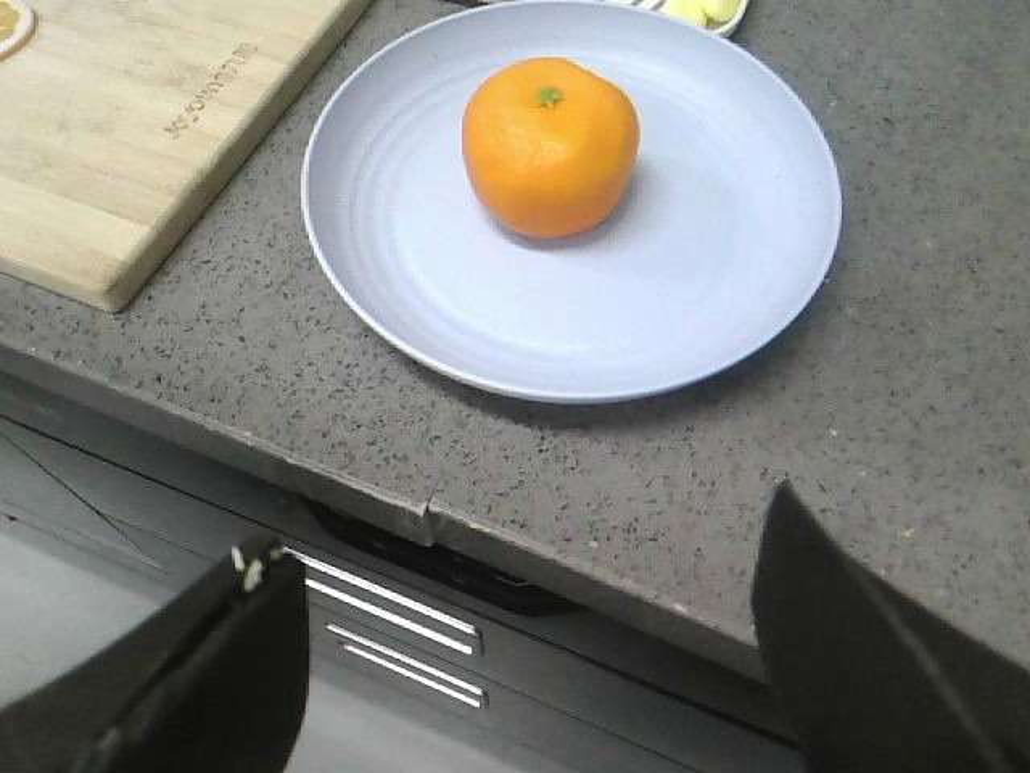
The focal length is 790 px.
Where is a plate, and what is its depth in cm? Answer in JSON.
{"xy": [638, 306], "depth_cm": 33.5}
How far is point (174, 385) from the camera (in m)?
0.32
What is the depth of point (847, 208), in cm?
37.1
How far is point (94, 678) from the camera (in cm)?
7.7
